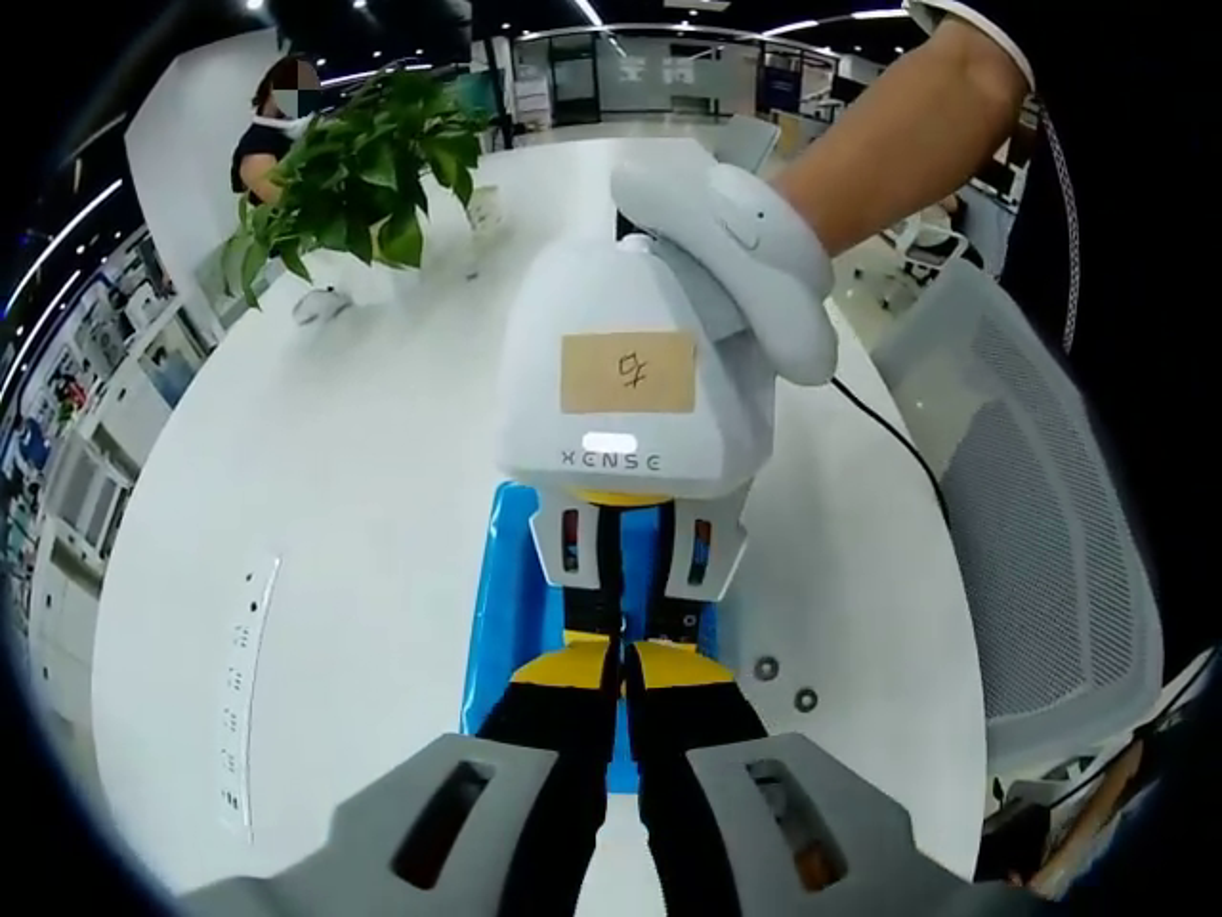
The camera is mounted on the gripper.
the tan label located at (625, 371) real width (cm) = 1.5
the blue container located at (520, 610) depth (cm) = 23.1
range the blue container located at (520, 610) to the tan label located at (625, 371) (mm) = 200
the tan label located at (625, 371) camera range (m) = 0.075
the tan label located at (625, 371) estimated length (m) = 0.025
